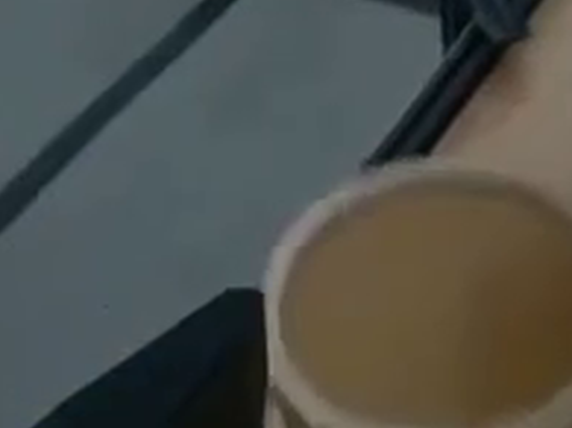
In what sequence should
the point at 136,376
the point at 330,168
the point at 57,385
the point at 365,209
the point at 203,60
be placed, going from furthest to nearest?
the point at 203,60
the point at 330,168
the point at 57,385
the point at 365,209
the point at 136,376

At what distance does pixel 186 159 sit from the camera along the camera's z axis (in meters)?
1.694

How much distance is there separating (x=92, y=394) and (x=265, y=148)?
1.608 m

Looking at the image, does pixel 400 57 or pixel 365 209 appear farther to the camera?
pixel 400 57

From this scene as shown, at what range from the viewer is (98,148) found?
1758 mm

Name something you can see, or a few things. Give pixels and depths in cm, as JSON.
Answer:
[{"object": "tan-topped jar", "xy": [450, 406], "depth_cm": 18.0}]

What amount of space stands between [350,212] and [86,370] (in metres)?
1.324

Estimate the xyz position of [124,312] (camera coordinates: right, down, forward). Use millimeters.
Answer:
(-243, 149, 1494)

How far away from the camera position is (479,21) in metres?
0.562

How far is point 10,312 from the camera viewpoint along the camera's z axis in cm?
153.6

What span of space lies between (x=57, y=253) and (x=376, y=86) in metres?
0.633

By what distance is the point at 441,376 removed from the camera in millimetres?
179

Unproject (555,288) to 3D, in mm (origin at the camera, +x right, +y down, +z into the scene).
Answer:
(47, 13, 162)

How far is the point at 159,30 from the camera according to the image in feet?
6.427

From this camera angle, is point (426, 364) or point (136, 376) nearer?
point (136, 376)

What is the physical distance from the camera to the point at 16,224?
166.3cm

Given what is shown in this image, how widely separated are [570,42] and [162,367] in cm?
51.9

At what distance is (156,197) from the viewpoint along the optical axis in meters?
1.646
